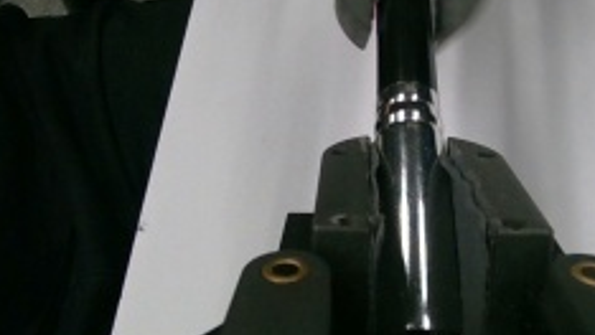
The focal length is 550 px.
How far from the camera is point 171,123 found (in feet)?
0.780

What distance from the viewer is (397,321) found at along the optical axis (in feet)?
0.265

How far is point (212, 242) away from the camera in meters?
0.213

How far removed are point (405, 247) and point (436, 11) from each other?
5.8 cm

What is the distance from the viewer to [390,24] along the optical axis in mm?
119

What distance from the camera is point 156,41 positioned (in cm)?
34.4

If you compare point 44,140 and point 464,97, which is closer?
point 464,97

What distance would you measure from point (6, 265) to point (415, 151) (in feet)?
0.858

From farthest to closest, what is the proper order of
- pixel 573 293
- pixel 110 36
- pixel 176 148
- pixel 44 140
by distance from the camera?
pixel 110 36 > pixel 44 140 > pixel 176 148 > pixel 573 293

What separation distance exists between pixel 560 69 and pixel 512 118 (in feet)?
0.104

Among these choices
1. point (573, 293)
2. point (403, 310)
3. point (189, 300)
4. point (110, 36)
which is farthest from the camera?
point (110, 36)

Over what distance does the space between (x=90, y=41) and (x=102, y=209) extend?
0.107 metres

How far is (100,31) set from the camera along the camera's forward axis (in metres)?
0.352

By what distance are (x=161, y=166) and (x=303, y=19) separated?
0.296 feet

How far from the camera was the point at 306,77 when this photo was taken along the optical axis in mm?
237

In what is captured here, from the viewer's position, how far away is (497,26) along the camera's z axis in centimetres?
23.2

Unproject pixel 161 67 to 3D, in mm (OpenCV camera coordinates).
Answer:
(-80, -60, 336)

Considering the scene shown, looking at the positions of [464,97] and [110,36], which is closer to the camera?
[464,97]

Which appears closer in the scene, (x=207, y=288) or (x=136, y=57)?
(x=207, y=288)

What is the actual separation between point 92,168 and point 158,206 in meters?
0.111

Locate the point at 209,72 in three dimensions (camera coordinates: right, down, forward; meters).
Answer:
(-0.038, -0.042, 0.246)

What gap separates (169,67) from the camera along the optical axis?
336 mm

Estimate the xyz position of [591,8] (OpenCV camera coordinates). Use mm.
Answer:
(129, -70, 228)
